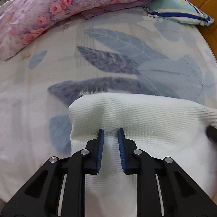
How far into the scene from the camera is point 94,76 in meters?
0.207

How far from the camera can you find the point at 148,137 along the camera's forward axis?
0.141m

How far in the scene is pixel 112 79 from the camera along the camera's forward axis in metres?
0.206

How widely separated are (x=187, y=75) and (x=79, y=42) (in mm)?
299

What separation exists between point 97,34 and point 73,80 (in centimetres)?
14.4

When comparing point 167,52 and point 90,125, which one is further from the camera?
point 167,52

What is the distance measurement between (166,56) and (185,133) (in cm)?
20.0

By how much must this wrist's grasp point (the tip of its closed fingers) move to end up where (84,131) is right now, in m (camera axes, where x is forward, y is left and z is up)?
(0.007, 0.037, 0.003)

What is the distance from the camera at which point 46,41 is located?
0.723ft

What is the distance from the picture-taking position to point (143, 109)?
0.136 metres

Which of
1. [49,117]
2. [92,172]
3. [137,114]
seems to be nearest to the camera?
[92,172]

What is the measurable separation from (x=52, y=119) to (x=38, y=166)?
0.436 ft

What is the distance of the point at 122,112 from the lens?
0.134m

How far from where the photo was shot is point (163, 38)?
0.226 metres

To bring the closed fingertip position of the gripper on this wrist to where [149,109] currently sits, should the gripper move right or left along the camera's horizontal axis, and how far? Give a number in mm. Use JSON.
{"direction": "right", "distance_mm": 53}

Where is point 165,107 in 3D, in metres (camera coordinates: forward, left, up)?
(0.139, -0.085, 0.001)

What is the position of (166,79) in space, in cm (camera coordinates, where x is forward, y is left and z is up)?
(20.8, -13.5, 6.9)

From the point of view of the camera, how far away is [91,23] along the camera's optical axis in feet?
0.748

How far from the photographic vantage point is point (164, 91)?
0.204 metres

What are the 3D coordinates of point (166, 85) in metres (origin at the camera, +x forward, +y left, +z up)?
(0.206, -0.132, 0.053)

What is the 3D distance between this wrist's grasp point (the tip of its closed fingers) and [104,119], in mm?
22

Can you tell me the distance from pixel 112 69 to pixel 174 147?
0.192 metres

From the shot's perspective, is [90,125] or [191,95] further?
[191,95]

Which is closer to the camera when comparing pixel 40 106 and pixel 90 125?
pixel 90 125

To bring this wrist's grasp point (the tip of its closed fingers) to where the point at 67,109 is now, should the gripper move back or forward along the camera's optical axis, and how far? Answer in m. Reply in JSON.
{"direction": "forward", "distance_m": 0.068}

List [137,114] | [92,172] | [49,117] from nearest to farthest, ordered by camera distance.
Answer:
1. [92,172]
2. [137,114]
3. [49,117]

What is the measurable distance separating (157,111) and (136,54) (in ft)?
0.505
